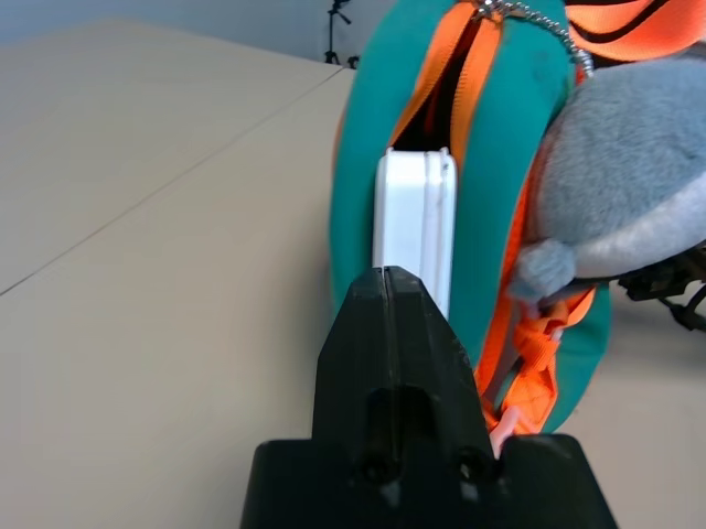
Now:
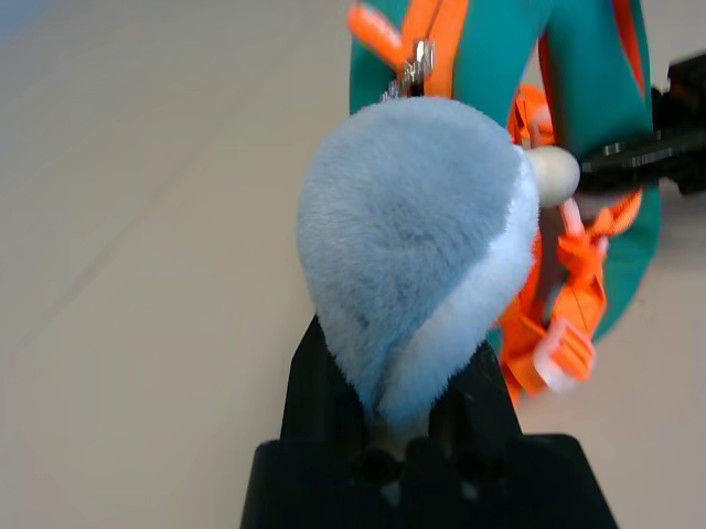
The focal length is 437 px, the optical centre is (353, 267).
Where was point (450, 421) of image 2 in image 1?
on the gripper
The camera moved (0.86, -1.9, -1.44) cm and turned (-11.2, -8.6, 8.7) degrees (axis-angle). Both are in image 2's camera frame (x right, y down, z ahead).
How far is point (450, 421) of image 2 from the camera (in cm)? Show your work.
Match in image 1: it moves with the camera, so can't triangulate
Depth by eye ≈ 8.1 cm
